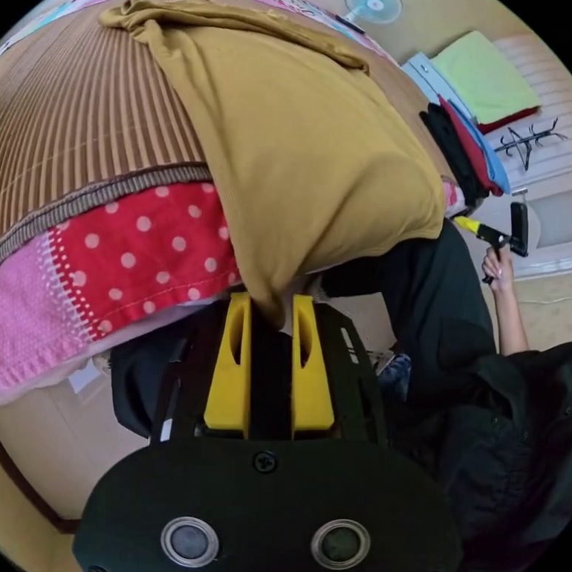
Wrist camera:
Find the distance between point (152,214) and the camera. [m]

0.095 meters

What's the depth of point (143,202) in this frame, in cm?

9.3 centimeters

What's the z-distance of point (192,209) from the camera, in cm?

10.8 centimeters

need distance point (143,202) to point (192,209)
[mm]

28 millimeters

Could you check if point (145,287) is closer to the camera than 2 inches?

no

